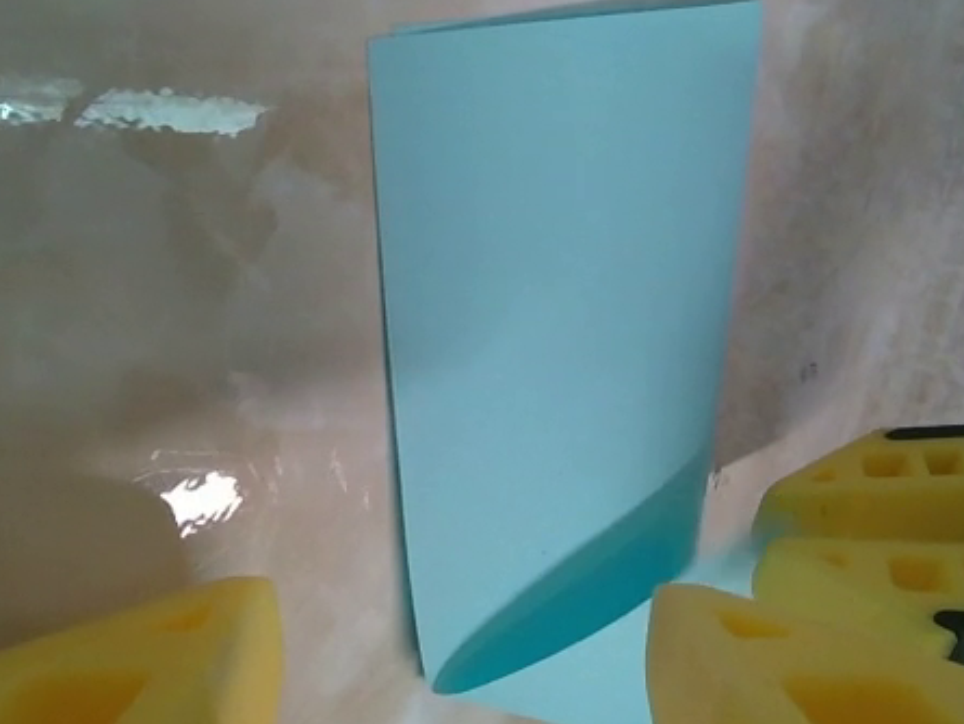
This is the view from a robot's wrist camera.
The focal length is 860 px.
Aligning the TCP with the paper seen at (562, 150) requires a shift to the right.
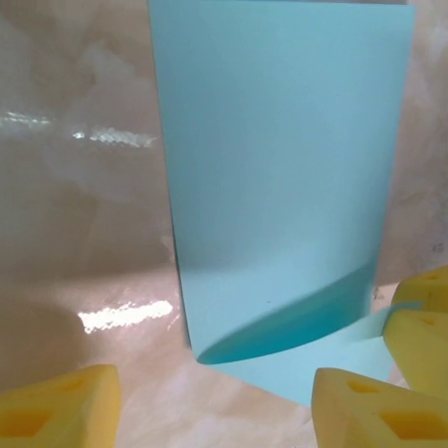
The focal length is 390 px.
Aligning the TCP with the paper seen at (281, 92) requires a shift to the right.
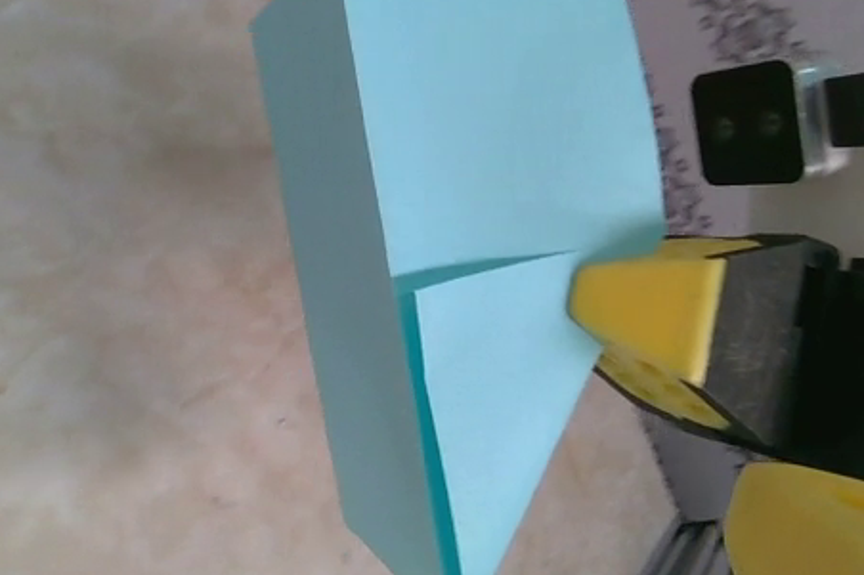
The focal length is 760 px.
Aligning the TCP with the paper seen at (442, 316) requires a shift to the right.
